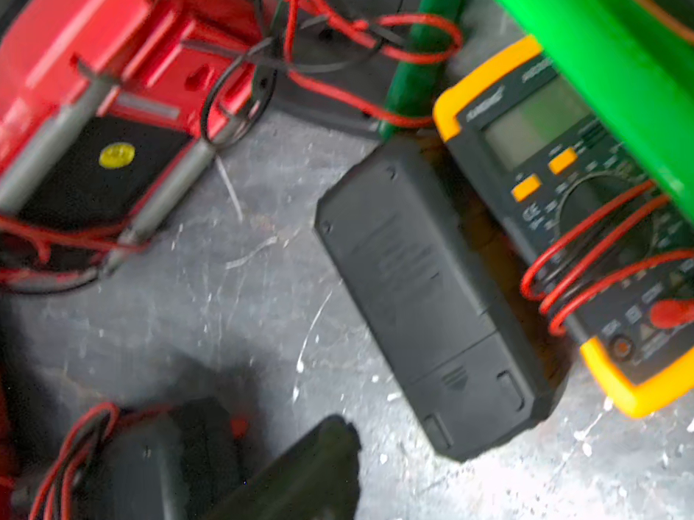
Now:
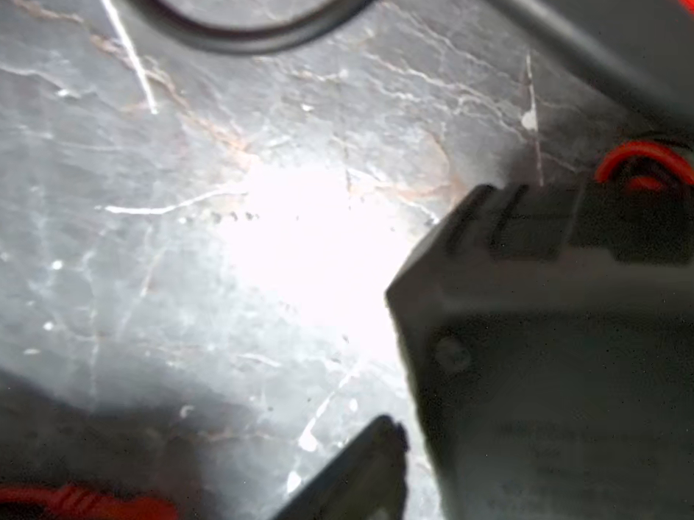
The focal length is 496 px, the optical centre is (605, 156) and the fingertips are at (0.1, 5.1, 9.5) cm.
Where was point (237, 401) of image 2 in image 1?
[271, 350]
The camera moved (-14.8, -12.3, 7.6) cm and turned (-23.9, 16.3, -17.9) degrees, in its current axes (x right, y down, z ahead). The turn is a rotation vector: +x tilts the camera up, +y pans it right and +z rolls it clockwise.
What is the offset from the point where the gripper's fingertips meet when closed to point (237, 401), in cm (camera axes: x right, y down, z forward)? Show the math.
Same point in image 1: (271, 350)
Lens distortion: small
With the camera's turn undone = (271, 350) rotated by (23.9, -16.3, 17.9) degrees = (4, -5)
Disparity in y = -5 − 401 = -406 px
Pixels from centre = -5 − 156 = -161 px
Depth = (focal length × move down − pixels from centre × move ahead) / disparity = (496 × (-12.3) − (-161) × 7.6) / (-406) = (-6100.8 − (-1223.6)) / (-406) = -4877.2 / (-406) = 12.0 cm
Right of the camera ≈ -8.9 cm
Down from the camera ≈ 5.5 cm
From the fingertips = (right, down, depth) − fingertips = (-8.9, 5.5, 12.0) − (0.1, 5.1, 9.5) = (-9.0, 0.4, 2.5) cm
Is that point where the fingertips would close? no
